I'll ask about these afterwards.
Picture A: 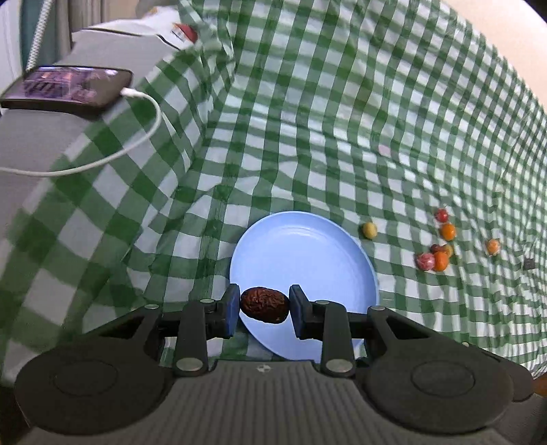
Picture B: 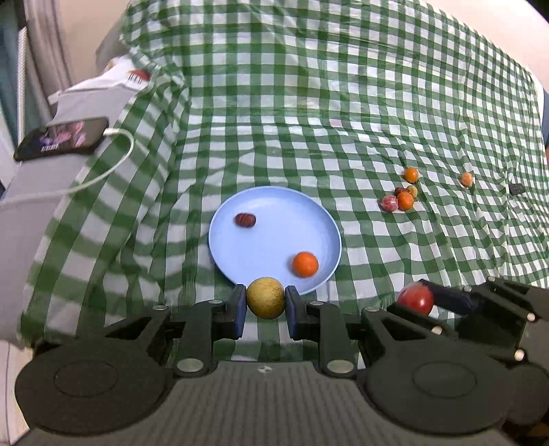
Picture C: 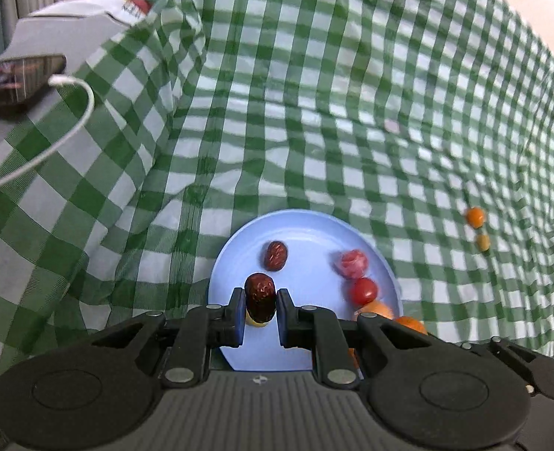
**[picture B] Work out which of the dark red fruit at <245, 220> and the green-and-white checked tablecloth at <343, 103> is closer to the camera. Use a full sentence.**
Depth-wise, of the dark red fruit at <245, 220> and the green-and-white checked tablecloth at <343, 103>, the nearer is the dark red fruit.

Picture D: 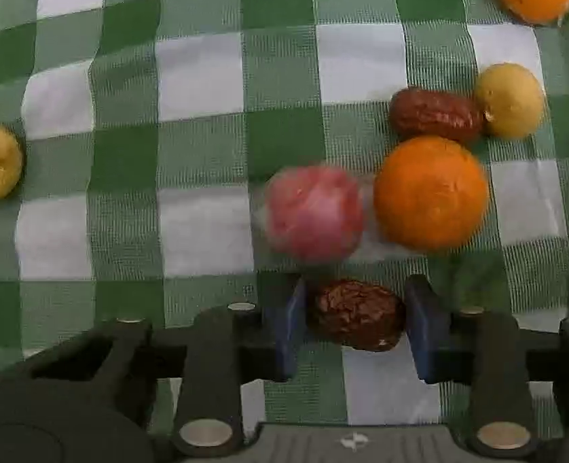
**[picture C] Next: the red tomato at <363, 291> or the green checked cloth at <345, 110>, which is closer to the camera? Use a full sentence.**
Measured from the camera, the closer of the red tomato at <363, 291> and the green checked cloth at <345, 110> is the red tomato.

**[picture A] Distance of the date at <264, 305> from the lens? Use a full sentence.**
In camera coordinates, the date at <264, 305> has a depth of 133 millimeters.

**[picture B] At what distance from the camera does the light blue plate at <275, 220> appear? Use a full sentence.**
The depth of the light blue plate at <275, 220> is 415 millimeters.

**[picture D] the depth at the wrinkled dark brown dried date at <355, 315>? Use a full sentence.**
The camera sees the wrinkled dark brown dried date at <355, 315> at a depth of 135 millimeters.

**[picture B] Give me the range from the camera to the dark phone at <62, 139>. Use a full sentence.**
In camera coordinates, the dark phone at <62, 139> has a depth of 256 millimeters.

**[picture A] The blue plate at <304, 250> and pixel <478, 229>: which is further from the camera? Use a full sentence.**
When the blue plate at <304, 250> and pixel <478, 229> are compared by camera distance, the farther is pixel <478, 229>.

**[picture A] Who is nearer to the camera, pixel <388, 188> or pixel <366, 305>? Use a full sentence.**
For pixel <388, 188> versus pixel <366, 305>, closer to the camera is pixel <366, 305>.

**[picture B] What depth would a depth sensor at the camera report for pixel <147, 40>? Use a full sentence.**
From where the picture was taken, pixel <147, 40> is about 460 millimeters away.

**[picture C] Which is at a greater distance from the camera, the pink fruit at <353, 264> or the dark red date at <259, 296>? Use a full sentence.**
Between the pink fruit at <353, 264> and the dark red date at <259, 296>, the object deeper in the scene is the pink fruit.

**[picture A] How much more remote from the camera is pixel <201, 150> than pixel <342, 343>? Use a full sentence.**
The range offset of pixel <201, 150> beyond pixel <342, 343> is 315 millimeters.

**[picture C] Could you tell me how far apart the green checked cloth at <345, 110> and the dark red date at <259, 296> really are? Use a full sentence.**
The 3D distance between the green checked cloth at <345, 110> and the dark red date at <259, 296> comes to 449 millimeters.

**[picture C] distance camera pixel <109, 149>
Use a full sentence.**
The distance between the lens and pixel <109, 149> is 202 millimeters.

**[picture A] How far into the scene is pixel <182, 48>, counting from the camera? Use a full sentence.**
Seen from the camera, pixel <182, 48> lies at a depth of 296 millimeters.

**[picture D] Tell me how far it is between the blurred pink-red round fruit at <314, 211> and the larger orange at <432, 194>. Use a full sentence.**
Measured in 3D, the distance from the blurred pink-red round fruit at <314, 211> to the larger orange at <432, 194> is 35 millimeters.

